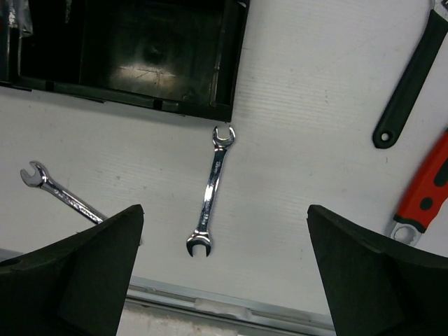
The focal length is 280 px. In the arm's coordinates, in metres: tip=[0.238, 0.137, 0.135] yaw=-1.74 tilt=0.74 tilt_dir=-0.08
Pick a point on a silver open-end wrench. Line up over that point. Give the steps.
Silver open-end wrench: at (199, 237)
Where the gripper would land: (236, 177)
Error right in the image ≈ -0.040 m
Error up in the image ≈ -0.068 m
Image right, in the arm's axes = (cos(yaw), sin(yaw)) = (cos(-1.74), sin(-1.74)) = (-0.168, -0.986)
Image up, in the arm's axes = (-sin(yaw), cos(yaw)) = (0.986, -0.168)
Move = error right · image right + error up · image up = -0.040 · (-0.168, -0.986) + (-0.068) · (0.986, -0.168) = (-0.060, 0.051) m
Goal = tip + move = (0.238, 0.137) + (-0.060, 0.051) = (0.178, 0.188) m
Distance to move = √((-0.060)² + 0.051²) = 0.079 m
Lined up to begin with (within 0.02 m)? 0.079 ≥ 0.02, so no
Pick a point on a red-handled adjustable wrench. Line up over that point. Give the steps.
Red-handled adjustable wrench: at (423, 199)
Where the gripper would land: (236, 177)
Error right in the image ≈ 0.187 m
Error up in the image ≈ -0.021 m
Image right, in the arm's axes = (cos(yaw), sin(yaw)) = (cos(-1.74), sin(-1.74)) = (-0.168, -0.986)
Image up, in the arm's axes = (-sin(yaw), cos(yaw)) = (0.986, -0.168)
Move = error right · image right + error up · image up = 0.187 · (-0.168, -0.986) + (-0.021) · (0.986, -0.168) = (-0.052, -0.181) m
Goal = tip + move = (0.238, 0.137) + (-0.052, -0.181) = (0.186, -0.044) m
Distance to move = √((-0.052)² + (-0.181)²) = 0.188 m
Lined up to begin with (within 0.02 m)? 0.188 ≥ 0.02, so no
